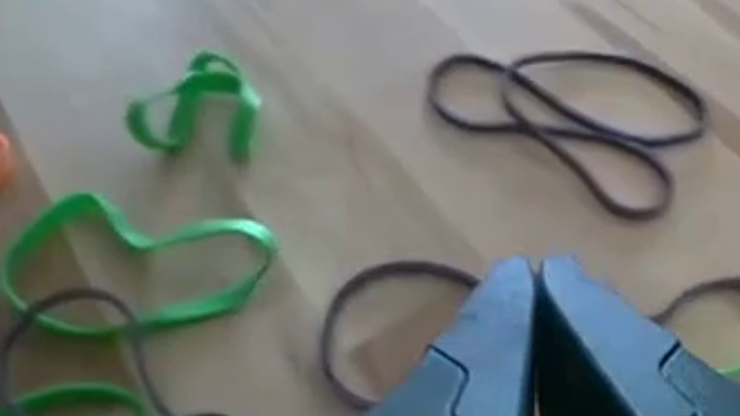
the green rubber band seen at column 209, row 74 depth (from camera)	22.2 cm
